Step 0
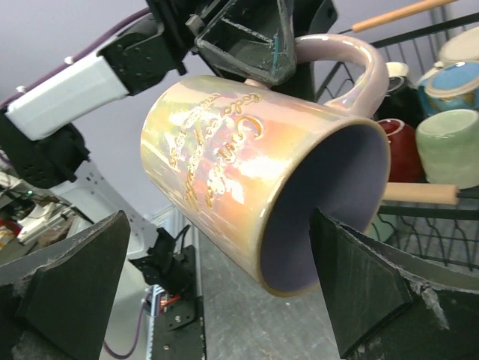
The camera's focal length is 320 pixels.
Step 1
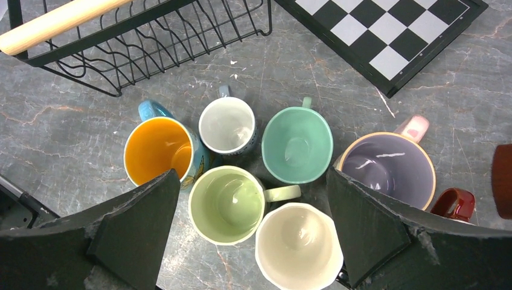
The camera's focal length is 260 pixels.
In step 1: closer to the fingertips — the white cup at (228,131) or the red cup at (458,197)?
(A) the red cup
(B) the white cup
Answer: B
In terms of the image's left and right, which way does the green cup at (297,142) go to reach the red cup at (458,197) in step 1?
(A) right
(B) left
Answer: A
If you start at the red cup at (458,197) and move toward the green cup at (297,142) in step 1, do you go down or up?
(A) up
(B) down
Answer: A
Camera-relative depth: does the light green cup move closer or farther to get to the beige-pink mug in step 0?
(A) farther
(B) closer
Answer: B
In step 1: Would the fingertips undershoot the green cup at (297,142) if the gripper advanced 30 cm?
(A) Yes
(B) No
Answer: B
